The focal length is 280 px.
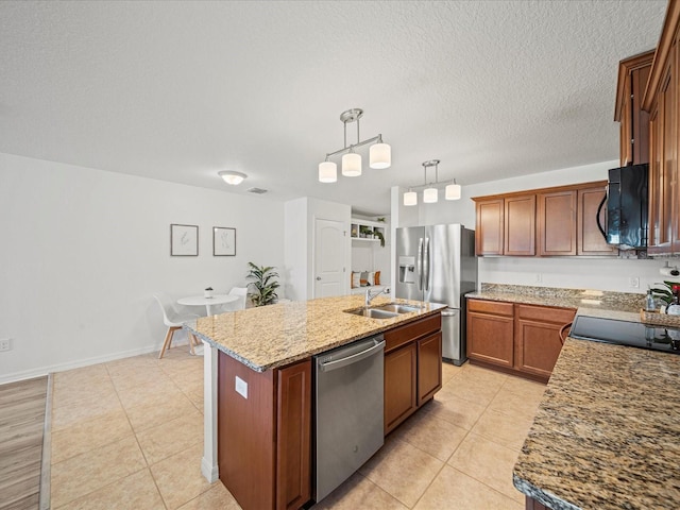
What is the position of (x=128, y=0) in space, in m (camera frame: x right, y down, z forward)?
(-0.91, -1.09, 1.22)

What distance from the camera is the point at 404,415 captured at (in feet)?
7.11

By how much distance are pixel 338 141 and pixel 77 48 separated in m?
1.78

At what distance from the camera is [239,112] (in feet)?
7.01

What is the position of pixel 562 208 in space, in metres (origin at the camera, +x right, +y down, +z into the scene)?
(2.45, -0.51, 3.13)

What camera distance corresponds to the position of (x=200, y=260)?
14.5 feet

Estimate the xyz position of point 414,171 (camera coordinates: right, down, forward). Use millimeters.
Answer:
(932, -1037, 3541)

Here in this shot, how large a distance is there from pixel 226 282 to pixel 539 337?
4359 mm

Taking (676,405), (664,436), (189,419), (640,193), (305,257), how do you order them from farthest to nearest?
(305,257) > (189,419) > (640,193) > (676,405) > (664,436)

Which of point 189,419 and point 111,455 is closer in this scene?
point 111,455

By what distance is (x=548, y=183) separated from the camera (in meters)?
3.58

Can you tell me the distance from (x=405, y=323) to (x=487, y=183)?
9.70ft

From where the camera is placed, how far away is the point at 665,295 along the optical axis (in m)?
2.51

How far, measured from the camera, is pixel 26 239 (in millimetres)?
3115

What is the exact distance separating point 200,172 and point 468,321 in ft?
12.7

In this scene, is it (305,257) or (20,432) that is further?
(305,257)

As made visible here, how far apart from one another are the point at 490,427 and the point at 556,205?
8.01 ft

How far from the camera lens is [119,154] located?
9.86 ft

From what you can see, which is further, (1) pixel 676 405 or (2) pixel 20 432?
(2) pixel 20 432

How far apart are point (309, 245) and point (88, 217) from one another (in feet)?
9.86

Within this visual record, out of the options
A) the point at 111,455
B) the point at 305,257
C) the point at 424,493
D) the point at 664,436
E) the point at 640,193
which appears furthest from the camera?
the point at 305,257

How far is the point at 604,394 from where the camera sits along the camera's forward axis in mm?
968

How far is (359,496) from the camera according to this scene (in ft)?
5.29
